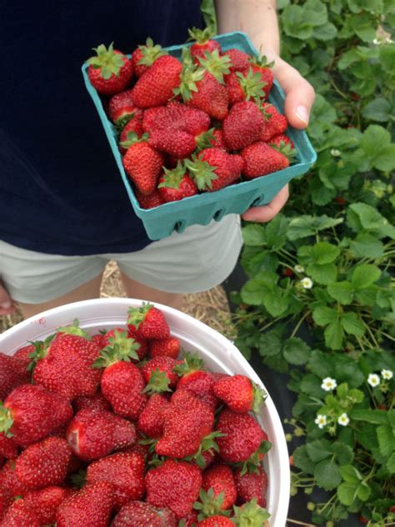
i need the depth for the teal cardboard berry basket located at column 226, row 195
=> 530 mm
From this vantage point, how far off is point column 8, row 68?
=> 509 mm
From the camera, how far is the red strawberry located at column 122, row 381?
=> 501 mm
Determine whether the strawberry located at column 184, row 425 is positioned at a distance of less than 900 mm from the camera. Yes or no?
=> Yes
